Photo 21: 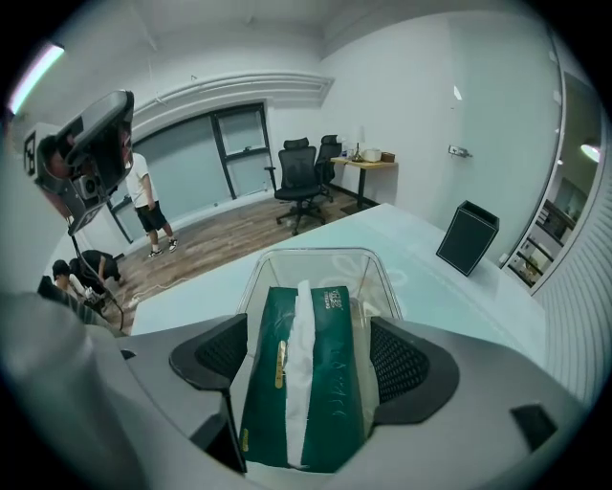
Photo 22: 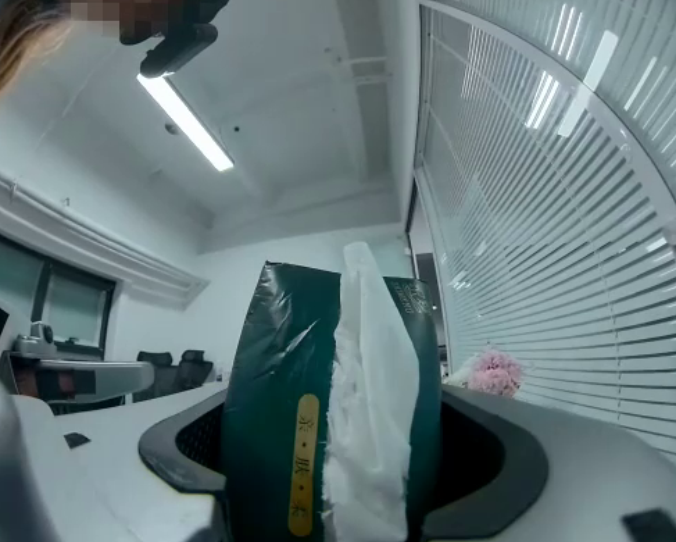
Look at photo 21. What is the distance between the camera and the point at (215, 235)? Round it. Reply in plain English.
About 7 ft from the camera.
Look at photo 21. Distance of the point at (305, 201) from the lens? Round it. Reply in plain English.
8 ft or so.
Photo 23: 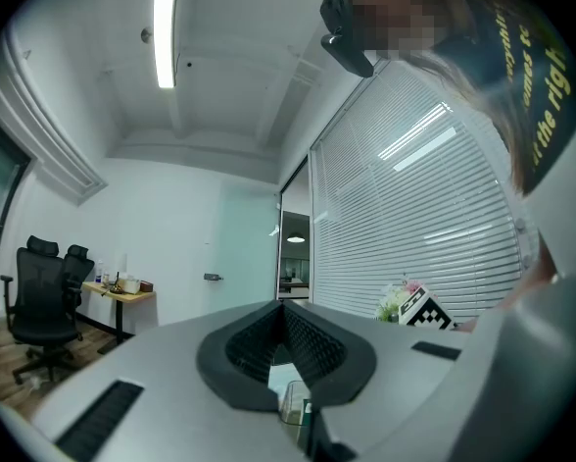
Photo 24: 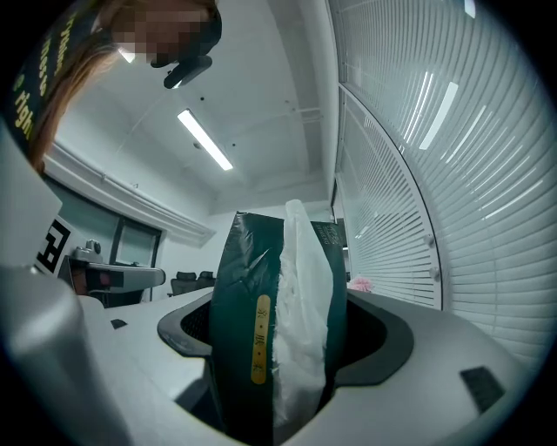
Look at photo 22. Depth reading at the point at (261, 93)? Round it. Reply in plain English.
It's 6 ft away.
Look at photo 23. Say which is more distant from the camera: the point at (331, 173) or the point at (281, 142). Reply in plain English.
I think the point at (281, 142).
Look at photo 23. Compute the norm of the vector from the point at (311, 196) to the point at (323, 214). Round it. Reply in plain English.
1 ft or so.
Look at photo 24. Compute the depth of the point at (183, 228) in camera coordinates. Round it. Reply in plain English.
9 ft from the camera.
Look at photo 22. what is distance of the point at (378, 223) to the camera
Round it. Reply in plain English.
Roughly 8 ft from the viewpoint.
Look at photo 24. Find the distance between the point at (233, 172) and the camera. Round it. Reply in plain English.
It's about 10 ft away.
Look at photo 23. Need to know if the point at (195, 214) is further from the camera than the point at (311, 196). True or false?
True
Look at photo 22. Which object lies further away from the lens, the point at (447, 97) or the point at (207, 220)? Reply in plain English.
That's the point at (207, 220).
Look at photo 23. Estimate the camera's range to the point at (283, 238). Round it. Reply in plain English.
Estimated at 7 ft.
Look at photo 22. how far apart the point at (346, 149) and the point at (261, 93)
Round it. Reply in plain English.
~4 ft
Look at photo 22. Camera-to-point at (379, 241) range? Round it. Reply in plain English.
Roughly 8 ft.
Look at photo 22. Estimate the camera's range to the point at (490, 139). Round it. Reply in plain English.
I'd say 2 ft.
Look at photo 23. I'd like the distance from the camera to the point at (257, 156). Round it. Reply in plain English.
Depth: 8 ft.
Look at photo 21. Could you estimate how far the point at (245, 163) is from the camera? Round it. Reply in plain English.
Approximately 8 ft.
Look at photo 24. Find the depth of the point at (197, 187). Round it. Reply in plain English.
Roughly 10 ft.
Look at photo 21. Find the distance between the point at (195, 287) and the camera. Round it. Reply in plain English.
Approximately 1 ft.
